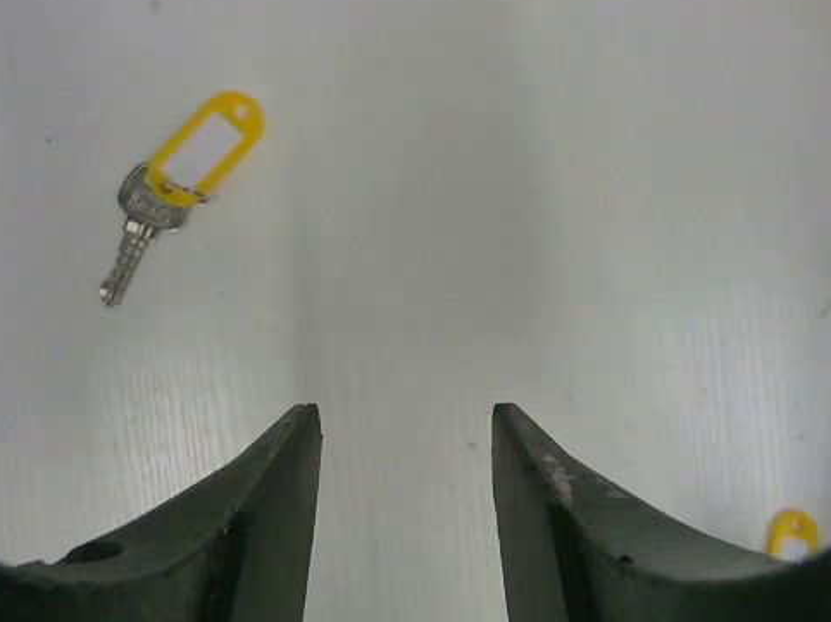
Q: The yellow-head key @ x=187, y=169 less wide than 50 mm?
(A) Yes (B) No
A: (A) Yes
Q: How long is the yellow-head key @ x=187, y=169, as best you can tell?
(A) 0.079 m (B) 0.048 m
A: (B) 0.048 m
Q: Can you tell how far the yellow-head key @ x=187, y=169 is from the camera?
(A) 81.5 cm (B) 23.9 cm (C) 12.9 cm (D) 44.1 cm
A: (B) 23.9 cm
